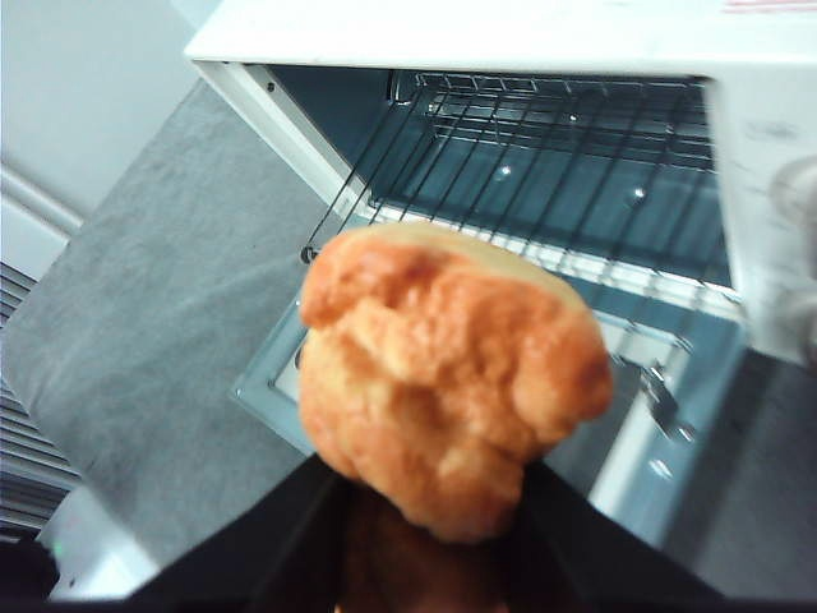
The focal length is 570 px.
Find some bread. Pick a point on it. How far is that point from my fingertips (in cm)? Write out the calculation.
Where the fingertips would meet: at (423, 442), depth ~ 12.3 cm
Bread: at (447, 377), depth ~ 8.2 cm
Forward = object depth - fingertip depth = 8.2 - 12.3 = -4.1 cm
Right of the fingertips ~ 0.3 cm
Down from the fingertips ~ -1.9 cm
Straight-line distance = sqrt(forward**2 + right**2 + down**2) = sqrt((-4.1)**2 + 0.3**2 + (-1.9)**2) = 4.5 cm
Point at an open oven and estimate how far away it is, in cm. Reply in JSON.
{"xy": [511, 31], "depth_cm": 19.4}
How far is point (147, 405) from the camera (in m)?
0.516
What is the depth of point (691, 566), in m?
0.270
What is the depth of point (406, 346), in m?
0.082
